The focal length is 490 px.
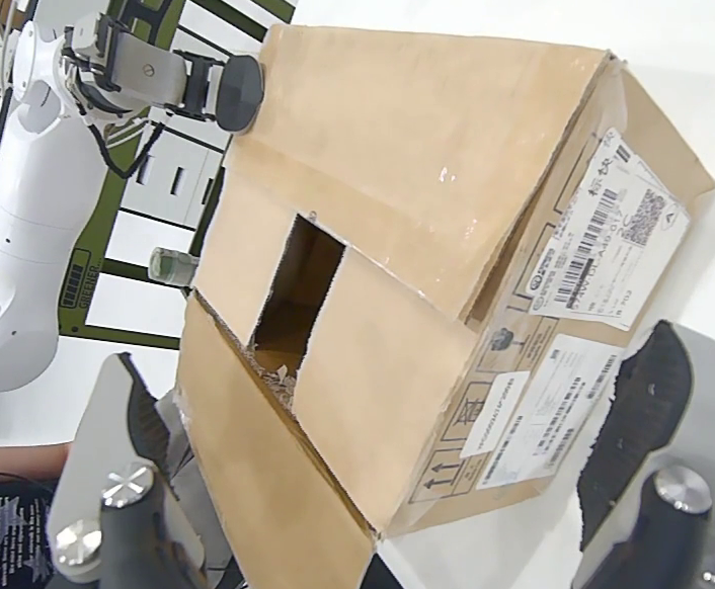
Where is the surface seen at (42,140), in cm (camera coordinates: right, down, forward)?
(-29.4, -14.2, 46.7)

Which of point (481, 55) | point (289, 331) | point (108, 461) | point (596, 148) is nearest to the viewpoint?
point (108, 461)

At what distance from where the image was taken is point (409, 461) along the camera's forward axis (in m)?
0.22

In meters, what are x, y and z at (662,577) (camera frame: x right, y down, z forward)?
(0.042, 0.040, 0.060)

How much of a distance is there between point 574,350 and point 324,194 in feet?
0.56

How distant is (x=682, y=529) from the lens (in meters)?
0.06

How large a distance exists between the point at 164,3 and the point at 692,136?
0.43 meters

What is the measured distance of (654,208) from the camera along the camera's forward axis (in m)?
0.24

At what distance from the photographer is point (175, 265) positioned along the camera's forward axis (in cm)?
112.7

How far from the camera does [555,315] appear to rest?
0.23 metres

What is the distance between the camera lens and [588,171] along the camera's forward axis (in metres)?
0.20

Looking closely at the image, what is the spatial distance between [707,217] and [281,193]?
27.8cm

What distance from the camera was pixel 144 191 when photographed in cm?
183.6

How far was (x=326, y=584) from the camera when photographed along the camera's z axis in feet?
0.83

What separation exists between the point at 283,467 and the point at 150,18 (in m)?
0.40

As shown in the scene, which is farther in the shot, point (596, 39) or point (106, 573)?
point (596, 39)

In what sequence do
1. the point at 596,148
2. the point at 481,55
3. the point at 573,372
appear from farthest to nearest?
1. the point at 573,372
2. the point at 481,55
3. the point at 596,148

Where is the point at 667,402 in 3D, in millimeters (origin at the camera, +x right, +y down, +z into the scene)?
(55, 19, 80)

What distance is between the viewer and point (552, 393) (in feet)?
0.86

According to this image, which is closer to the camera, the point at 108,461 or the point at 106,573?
the point at 106,573

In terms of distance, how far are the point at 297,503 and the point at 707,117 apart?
0.35m

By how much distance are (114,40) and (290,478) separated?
1.079 ft

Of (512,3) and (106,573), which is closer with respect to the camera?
(106,573)
